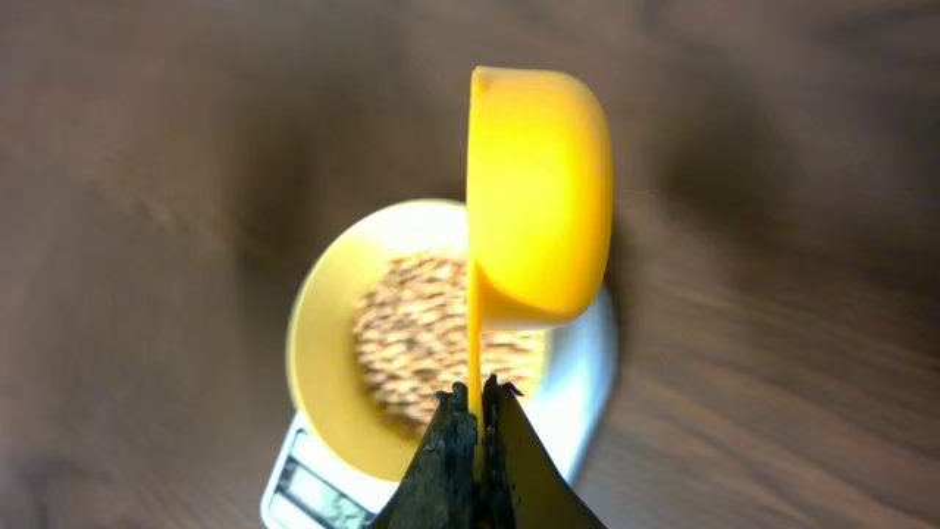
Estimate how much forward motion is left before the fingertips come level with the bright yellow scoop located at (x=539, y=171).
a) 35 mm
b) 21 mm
b)
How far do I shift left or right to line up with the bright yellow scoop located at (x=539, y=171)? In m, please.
0.015 m right
